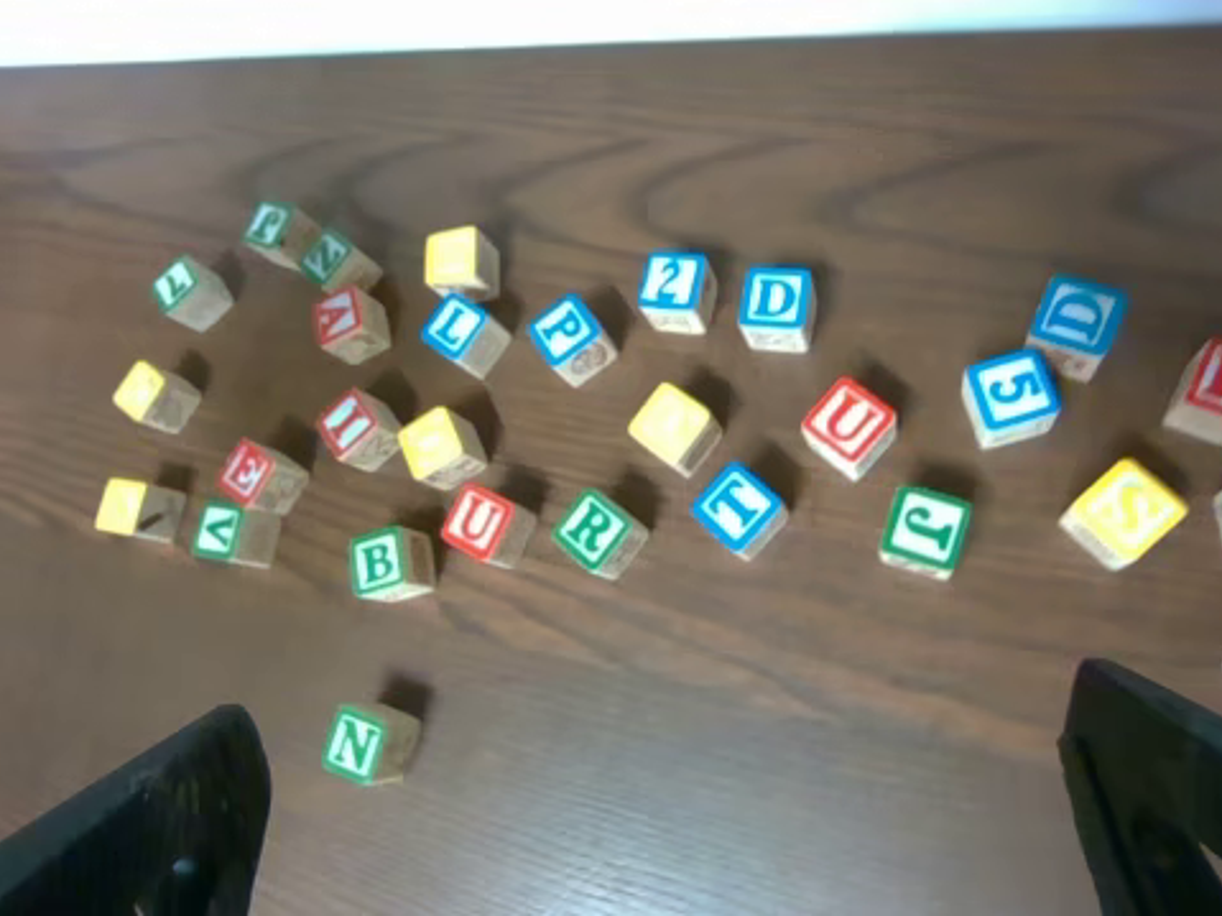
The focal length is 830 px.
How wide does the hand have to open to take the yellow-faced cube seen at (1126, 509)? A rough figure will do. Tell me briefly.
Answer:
To fit around the yellow-faced cube seen at (1126, 509), the fingers should spread 4 cm.
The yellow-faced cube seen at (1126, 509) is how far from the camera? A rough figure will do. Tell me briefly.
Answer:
The yellow-faced cube seen at (1126, 509) lies at roughly 32 cm from the camera.
